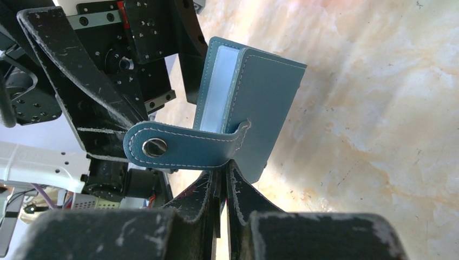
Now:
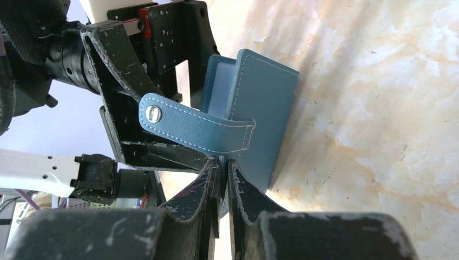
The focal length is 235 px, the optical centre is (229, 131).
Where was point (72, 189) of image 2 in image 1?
[83, 184]
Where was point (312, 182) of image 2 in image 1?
[327, 184]
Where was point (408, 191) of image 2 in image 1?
[421, 192]
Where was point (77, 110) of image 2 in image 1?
hidden
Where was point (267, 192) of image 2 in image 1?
[281, 192]
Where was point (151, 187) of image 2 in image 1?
[159, 188]
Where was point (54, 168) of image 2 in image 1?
[67, 163]
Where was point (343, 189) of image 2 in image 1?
[358, 190]
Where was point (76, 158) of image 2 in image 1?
[87, 155]
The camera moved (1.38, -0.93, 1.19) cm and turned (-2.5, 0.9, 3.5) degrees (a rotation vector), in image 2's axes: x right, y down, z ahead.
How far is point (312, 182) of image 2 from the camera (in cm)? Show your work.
Match in image 1: (327, 184)
Lens distortion: small
With the camera's turn undone = (327, 184) rotated by (2.5, -0.9, -3.5) degrees = (325, 167)
Shift in y = 167 - 182 = -15 px
Pixels from centre = 167 - 131 = 36 px
Depth = (focal length * move down - pixels from centre * move ahead) / shift = (235 * (-0.93) - 36 * 1.19) / (-15) = (-218.55 - 42.84) / (-15) = -261.39 / (-15) = 17.4 cm
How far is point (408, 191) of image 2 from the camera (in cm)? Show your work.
Match in image 1: (421, 192)
Lens distortion: small
With the camera's turn undone = (421, 192) rotated by (2.5, -0.9, -3.5) degrees = (416, 169)
Shift in y = 169 - 191 = -22 px
Pixels from centre = 169 - 131 = 38 px
Depth = (focal length * move down - pixels from centre * move ahead) / shift = (235 * (-0.93) - 38 * 1.19) / (-22) = (-218.55 - 45.22) / (-22) = -263.77 / (-22) = 12.0 cm
